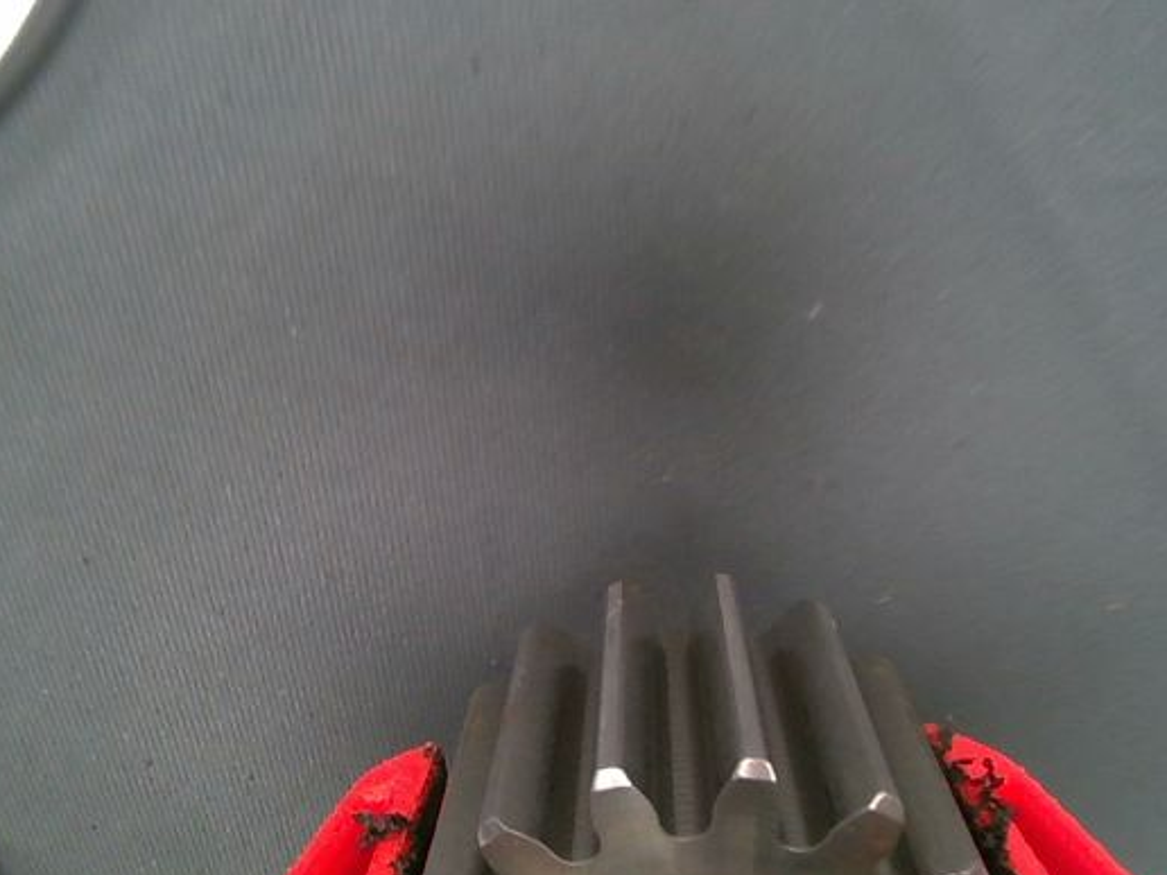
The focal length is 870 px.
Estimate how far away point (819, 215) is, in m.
0.12
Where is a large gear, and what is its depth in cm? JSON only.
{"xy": [709, 871], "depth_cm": 6.7}
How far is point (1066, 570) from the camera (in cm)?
14.9
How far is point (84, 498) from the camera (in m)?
0.13
